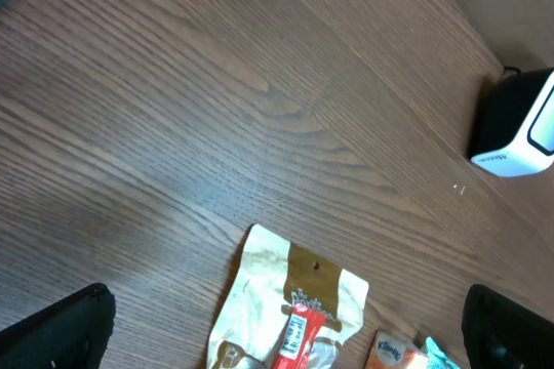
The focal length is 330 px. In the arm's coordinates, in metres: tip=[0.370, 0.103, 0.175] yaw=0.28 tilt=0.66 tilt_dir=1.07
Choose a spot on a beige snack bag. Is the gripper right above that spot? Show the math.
Beige snack bag: at (286, 277)
Spot straight below the gripper: (167, 227)
Gap right in the picture ≈ 0.095 m
Gap up in the picture ≈ -0.046 m
Picture right, in the arm's axes = (cos(yaw), sin(yaw)) = (cos(0.28), sin(0.28)) = (0.961, 0.276)
Picture up, in the arm's axes = (-sin(yaw), cos(yaw)) = (-0.276, 0.961)
Move = gap right × picture right + gap up × picture up = 0.095 × (0.961, 0.276) + (-0.046) × (-0.276, 0.961) = (0.104, -0.018) m
Target = tip + move = (0.370, 0.103) + (0.104, -0.018) = (0.474, 0.085) m
Distance to move = √(0.104² + (-0.018)²) = 0.106 m
Lined up (within 0.02 m)? 0.106 ≥ 0.02, so no
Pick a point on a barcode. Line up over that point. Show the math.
Barcode: at (290, 347)
Spot straight below the gripper: (167, 227)
Gap right in the picture ≈ 0.090 m
Gap up in the picture ≈ -0.099 m
Picture right, in the arm's axes = (cos(yaw), sin(yaw)) = (cos(0.28), sin(0.28)) = (0.961, 0.276)
Picture up, in the arm's axes = (-sin(yaw), cos(yaw)) = (-0.276, 0.961)
Move = gap right × picture right + gap up × picture up = 0.090 × (0.961, 0.276) + (-0.099) × (-0.276, 0.961) = (0.114, -0.070) m
Target = tip + move = (0.370, 0.103) + (0.114, -0.070) = (0.484, 0.033) m
Distance to move = √(0.114² + (-0.070)²) = 0.134 m
Lined up already (within 0.02 m)? 0.134 ≥ 0.02, so no
